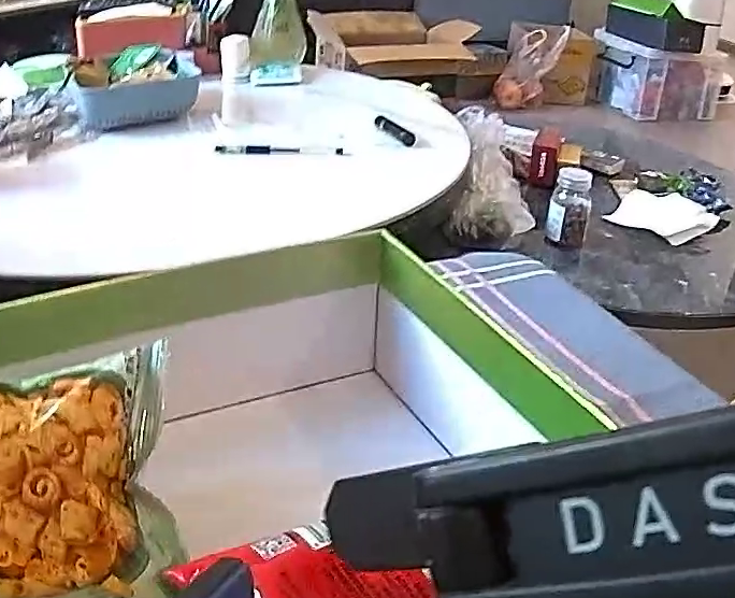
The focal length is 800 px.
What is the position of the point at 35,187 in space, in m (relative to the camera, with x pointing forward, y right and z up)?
(0.808, -0.355, 0.125)

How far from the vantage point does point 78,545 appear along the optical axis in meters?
0.21

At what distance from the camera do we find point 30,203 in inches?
30.45

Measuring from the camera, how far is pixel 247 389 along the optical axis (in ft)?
1.07

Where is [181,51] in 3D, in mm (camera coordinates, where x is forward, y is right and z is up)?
(1173, -287, 381)

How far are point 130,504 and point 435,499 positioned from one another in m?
0.17

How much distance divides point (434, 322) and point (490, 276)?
0.15m

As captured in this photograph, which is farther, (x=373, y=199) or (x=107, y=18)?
(x=107, y=18)

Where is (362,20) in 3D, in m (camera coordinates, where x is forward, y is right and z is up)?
(2.382, -0.025, 0.856)

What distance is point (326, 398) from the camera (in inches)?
13.25

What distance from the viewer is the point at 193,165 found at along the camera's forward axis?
858mm

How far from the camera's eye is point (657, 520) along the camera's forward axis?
0.246ft

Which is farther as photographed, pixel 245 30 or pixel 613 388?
pixel 245 30

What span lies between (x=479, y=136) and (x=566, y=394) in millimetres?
858

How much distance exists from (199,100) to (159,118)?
110mm

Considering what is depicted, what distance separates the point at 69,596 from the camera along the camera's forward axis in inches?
8.48

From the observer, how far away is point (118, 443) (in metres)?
0.24

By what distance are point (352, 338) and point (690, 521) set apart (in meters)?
0.27

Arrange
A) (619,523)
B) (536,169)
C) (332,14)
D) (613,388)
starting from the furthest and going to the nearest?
(332,14), (536,169), (613,388), (619,523)

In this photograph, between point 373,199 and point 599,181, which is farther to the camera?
point 599,181

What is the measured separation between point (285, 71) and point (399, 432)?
94.9cm

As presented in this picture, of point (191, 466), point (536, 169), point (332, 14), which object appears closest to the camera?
point (191, 466)

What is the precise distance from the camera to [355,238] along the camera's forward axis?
321mm
